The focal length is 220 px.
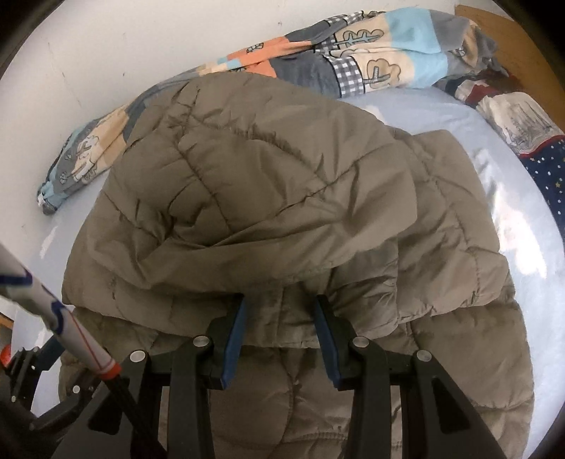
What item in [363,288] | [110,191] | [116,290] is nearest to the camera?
[363,288]

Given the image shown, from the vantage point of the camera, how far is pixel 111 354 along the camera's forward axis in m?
0.141

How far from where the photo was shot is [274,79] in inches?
6.43

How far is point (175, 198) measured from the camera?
12.2cm

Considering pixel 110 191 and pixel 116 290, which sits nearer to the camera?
pixel 116 290

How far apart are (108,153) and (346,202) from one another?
0.688 meters

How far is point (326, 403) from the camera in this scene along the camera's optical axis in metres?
0.102

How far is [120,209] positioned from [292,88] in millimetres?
195

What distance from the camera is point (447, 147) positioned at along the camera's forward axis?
0.156 meters

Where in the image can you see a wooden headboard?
[509,38]

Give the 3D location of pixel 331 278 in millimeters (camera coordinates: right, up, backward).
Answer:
(30, -19, -119)

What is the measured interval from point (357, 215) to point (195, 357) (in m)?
0.104

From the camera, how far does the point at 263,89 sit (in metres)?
0.154

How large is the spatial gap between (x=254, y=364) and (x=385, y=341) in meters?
0.086

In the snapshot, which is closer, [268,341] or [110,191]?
[268,341]

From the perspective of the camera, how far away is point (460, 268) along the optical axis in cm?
10.9

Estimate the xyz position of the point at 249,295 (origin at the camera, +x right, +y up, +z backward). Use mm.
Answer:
(-17, -29, -120)

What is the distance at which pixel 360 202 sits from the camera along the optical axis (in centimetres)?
11.5
